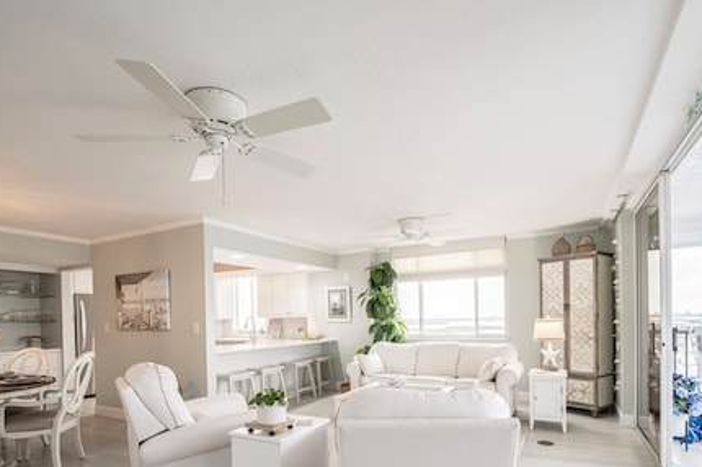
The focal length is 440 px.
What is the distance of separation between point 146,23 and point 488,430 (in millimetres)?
2244

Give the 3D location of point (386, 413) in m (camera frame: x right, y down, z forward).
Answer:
(0.17, 0.88, 2.05)

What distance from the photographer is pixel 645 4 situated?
1.80m

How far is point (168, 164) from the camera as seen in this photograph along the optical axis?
11.1ft

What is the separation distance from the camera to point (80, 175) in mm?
3529

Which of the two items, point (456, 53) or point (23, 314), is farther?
point (23, 314)

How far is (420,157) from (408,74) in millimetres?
1253

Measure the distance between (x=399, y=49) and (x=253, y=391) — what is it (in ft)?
17.7

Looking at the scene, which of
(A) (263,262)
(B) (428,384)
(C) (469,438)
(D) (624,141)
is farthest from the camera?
(A) (263,262)

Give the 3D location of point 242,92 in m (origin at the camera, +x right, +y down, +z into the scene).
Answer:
(-0.58, -0.73, 2.33)

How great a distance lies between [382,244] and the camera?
7.35 metres

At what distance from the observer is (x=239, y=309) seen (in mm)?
9075

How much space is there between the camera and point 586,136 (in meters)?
3.15

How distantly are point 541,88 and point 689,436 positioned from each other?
13.5ft

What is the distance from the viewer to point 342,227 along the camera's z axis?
6.10m

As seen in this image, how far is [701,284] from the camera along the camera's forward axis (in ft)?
20.3

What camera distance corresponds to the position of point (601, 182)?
4.32 m

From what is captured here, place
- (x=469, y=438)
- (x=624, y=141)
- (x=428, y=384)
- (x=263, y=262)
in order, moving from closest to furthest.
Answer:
(x=469, y=438), (x=624, y=141), (x=428, y=384), (x=263, y=262)

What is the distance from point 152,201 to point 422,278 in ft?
16.1

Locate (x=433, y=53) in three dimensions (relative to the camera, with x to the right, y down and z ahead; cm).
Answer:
(37, -81, 207)

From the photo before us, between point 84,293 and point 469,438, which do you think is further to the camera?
point 84,293

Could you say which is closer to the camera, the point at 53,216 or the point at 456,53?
the point at 456,53

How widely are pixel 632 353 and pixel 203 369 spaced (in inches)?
197
